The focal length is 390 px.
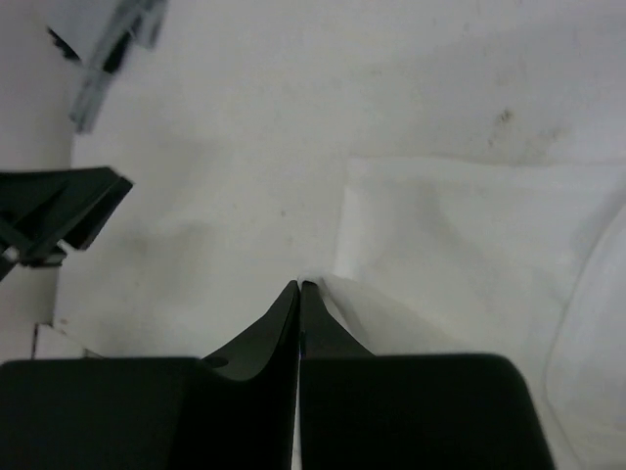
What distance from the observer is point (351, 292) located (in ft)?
1.009

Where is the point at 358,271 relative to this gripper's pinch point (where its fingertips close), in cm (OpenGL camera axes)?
(4.0, -0.7, -15.8)

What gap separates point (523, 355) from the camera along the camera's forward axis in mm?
232

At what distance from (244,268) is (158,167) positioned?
8.45 inches

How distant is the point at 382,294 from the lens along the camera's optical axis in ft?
0.960

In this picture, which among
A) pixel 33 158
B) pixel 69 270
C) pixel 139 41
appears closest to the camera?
pixel 139 41

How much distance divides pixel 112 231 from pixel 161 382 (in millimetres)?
606

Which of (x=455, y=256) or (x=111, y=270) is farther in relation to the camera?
(x=111, y=270)

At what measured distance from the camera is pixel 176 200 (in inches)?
18.58

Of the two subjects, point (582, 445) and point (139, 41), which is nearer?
point (582, 445)

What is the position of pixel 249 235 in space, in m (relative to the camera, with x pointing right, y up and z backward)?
(-0.065, 0.003, -0.387)

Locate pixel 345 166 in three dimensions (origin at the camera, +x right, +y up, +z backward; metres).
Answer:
(0.026, 0.060, -0.323)

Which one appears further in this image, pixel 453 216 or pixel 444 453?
pixel 453 216

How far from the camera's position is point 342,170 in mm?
325

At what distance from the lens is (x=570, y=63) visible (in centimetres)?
23.0

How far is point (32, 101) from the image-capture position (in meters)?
0.699

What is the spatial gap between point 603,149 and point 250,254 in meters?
0.291

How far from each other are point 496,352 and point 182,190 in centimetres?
37.9

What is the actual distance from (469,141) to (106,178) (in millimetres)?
275

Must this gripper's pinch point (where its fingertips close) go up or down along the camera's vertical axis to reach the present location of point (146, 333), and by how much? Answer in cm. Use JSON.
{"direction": "down", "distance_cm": 10.2}

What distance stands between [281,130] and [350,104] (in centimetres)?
7.9

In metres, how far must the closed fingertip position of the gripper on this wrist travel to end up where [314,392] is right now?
0.117

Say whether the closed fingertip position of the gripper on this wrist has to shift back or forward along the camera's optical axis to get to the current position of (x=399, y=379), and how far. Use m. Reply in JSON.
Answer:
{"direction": "back", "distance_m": 0.117}

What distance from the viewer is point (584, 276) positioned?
217mm

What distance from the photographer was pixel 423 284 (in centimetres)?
27.4

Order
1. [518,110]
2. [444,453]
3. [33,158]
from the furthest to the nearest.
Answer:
[33,158], [518,110], [444,453]

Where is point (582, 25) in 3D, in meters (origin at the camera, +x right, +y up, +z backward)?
(0.161, 0.127, -0.228)
